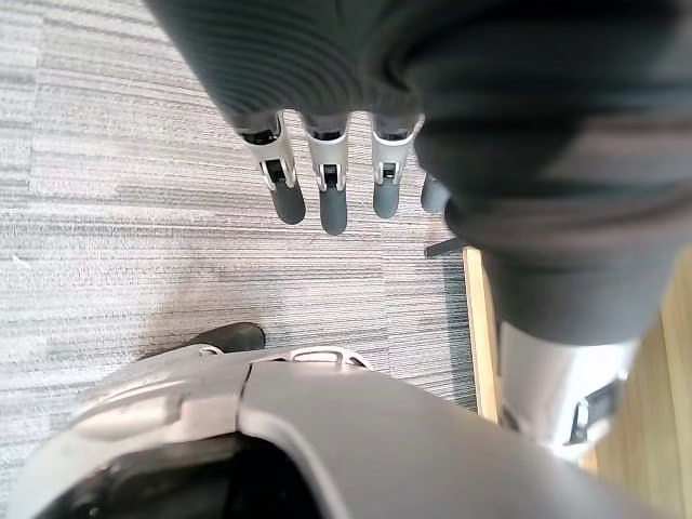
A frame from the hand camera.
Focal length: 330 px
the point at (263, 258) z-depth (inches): 22.4
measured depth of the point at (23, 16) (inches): 18.7
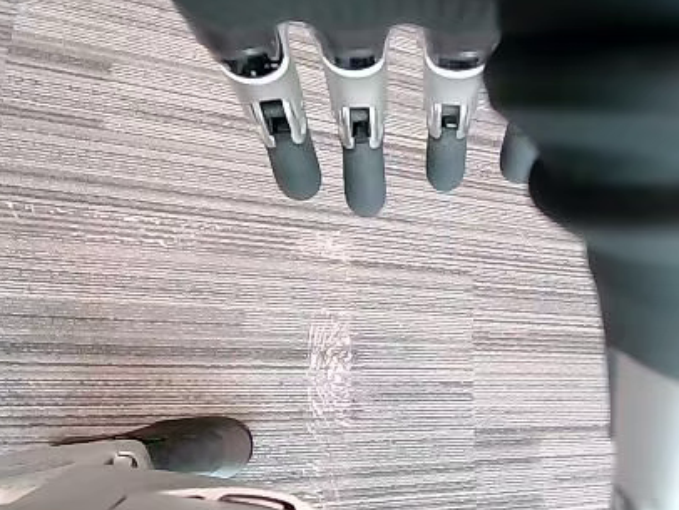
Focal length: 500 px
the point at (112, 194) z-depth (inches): 22.5
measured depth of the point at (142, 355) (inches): 21.5
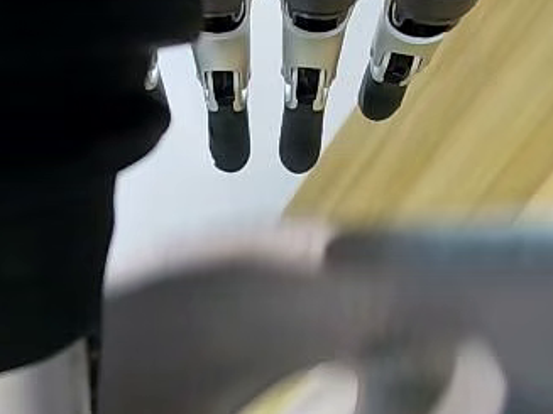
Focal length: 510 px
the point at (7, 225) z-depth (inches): 2.0
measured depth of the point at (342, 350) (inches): 4.4
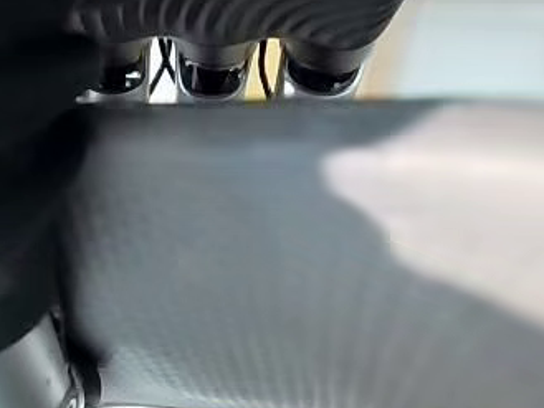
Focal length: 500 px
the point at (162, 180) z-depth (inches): 3.0
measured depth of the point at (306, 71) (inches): 4.4
